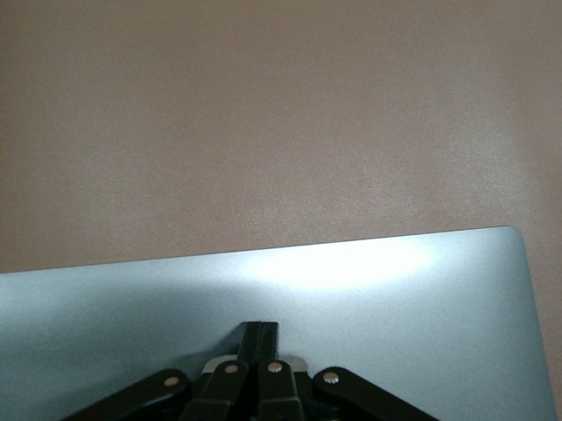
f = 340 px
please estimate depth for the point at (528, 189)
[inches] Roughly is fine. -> 8 inches
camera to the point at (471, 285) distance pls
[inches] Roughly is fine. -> 7 inches
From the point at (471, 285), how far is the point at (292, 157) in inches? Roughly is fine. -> 5 inches
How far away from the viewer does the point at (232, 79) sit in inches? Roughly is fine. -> 7 inches
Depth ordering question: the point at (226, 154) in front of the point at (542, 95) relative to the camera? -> yes
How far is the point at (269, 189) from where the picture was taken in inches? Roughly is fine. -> 7 inches
